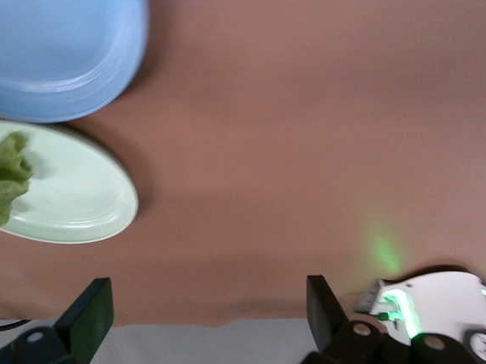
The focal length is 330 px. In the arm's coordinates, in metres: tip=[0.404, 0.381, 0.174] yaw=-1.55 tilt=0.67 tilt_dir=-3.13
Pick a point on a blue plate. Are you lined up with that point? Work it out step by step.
Blue plate: pixel (42, 31)
Going straight down, the gripper lands at: (219, 88)
Gap right in the image ≈ -0.129 m
Gap up in the image ≈ 0.054 m
Image right, in the arm's axes = (cos(yaw), sin(yaw)) = (cos(-1.55), sin(-1.55)) = (0.021, -1.000)
Image up, in the arm's axes = (-sin(yaw), cos(yaw)) = (1.000, 0.021)
Move = gap right × image right + gap up × image up = -0.129 × (0.021, -1.000) + 0.054 × (1.000, 0.021) = (0.051, 0.130) m
Target = tip + move = (0.404, 0.381) + (0.051, 0.130) = (0.455, 0.511) m
Length of the move = √(0.051² + 0.130²) = 0.140 m
Lined up (within 0.02 m)? 0.140 ≥ 0.02, so no
